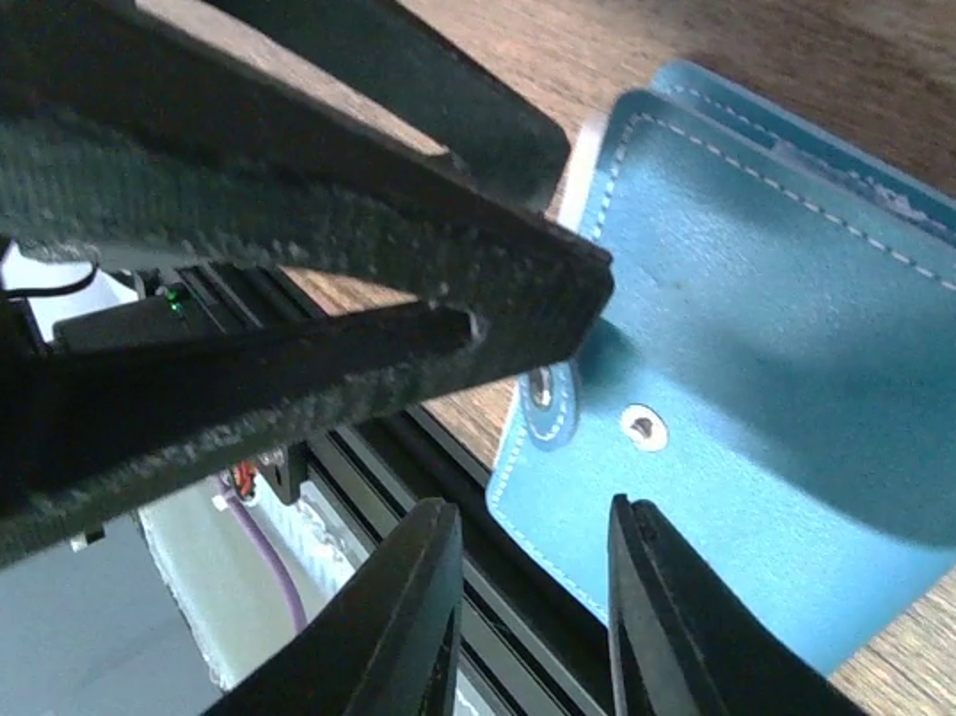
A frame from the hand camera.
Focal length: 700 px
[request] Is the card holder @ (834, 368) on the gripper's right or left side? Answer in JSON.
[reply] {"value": "right"}
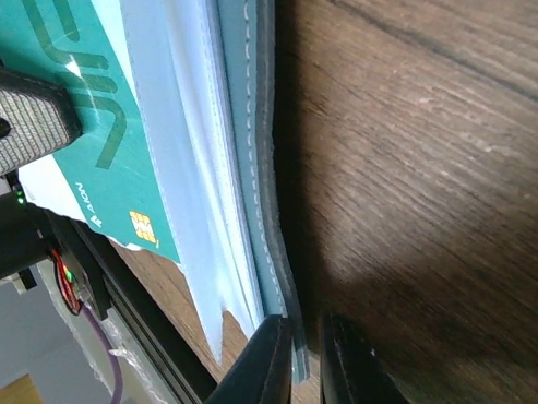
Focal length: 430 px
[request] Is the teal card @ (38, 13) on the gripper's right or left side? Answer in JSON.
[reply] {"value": "left"}
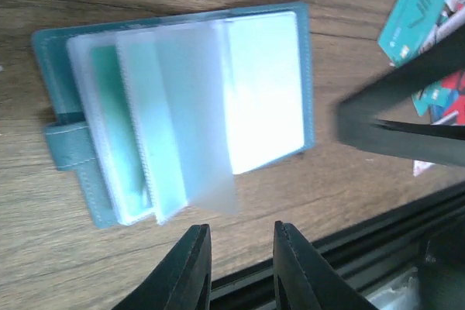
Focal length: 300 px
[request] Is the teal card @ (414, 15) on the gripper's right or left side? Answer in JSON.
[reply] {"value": "right"}
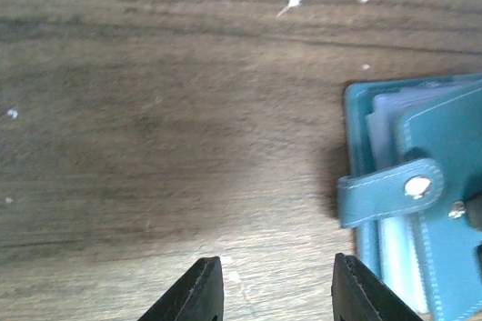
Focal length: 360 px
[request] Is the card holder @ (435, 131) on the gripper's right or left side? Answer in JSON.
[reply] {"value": "right"}
